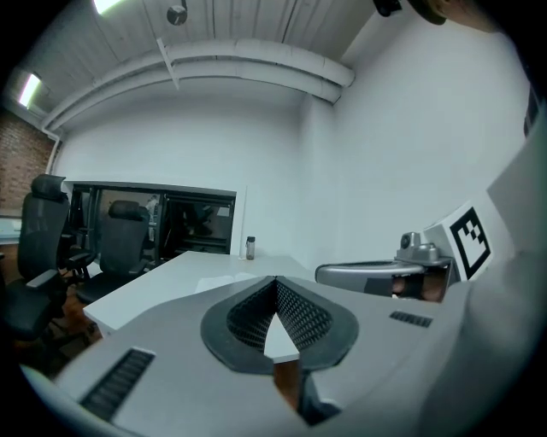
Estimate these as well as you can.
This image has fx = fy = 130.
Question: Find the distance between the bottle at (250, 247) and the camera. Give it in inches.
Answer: It's roughly 41.5 inches from the lens.

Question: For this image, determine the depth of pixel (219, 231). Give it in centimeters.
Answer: Around 147.9 centimeters.

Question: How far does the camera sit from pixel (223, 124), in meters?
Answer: Around 1.193 meters.

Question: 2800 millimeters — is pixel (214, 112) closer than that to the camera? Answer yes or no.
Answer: yes

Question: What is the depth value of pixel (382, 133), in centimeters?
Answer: Looks like 57.9 centimeters.

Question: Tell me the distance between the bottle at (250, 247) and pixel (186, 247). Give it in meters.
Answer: Looks like 0.990 meters.

